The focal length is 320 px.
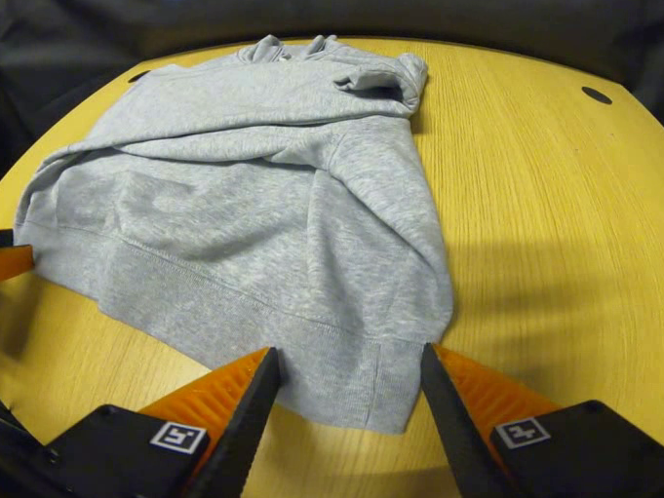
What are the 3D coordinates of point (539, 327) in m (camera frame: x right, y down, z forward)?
(0.112, 0.052, 0.139)

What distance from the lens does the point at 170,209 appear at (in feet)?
0.65

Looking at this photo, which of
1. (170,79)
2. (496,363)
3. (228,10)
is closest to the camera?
(496,363)

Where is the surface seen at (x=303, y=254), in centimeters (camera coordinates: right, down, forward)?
(-1.6, 0.4, 17.6)

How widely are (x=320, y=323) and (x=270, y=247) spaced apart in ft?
0.20

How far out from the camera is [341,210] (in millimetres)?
187

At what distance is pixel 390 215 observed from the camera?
176 millimetres

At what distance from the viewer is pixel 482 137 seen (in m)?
0.23

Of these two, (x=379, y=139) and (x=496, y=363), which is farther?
(x=379, y=139)

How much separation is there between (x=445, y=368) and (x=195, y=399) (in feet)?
0.33

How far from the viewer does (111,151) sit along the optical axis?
0.855 ft

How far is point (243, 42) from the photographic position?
46.5 cm

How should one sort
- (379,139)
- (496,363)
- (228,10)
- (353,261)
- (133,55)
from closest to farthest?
(496,363), (353,261), (379,139), (228,10), (133,55)

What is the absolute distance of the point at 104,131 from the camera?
0.26m

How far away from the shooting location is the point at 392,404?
0.13 metres

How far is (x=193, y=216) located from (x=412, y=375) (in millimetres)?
170

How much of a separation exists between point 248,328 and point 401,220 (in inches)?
4.24

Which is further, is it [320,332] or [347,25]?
[347,25]

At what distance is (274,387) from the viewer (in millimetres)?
130

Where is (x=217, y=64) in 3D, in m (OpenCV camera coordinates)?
(-0.168, -0.292, 0.351)

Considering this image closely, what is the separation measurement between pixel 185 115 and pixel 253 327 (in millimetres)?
231

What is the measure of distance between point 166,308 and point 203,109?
0.21 m

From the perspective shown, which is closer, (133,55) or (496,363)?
(496,363)
